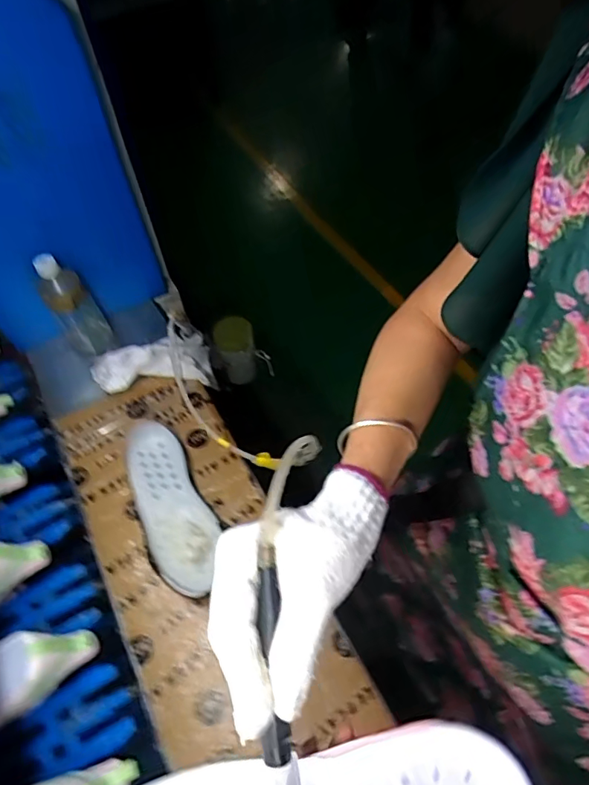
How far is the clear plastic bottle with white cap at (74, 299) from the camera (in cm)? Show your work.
Edges: (39, 254), (103, 354)
Real size ≈ 19.2 cm
Apparent size = √((103 - 39)² + (354 - 254)²) = 119 px
Focal length ≈ 490 px
Distance from the camera = focal length · real size / apparent size = 490 · 19.2 / 119 = 79.1 cm
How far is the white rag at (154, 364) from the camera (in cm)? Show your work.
Edges: (90, 369), (210, 361)
Real size ≈ 19.6 cm
Apparent size = √((210 - 90)² + (369 - 361)²) = 120 px
Distance from the camera = focal length · real size / apparent size = 490 · 19.6 / 120 = 80.0 cm
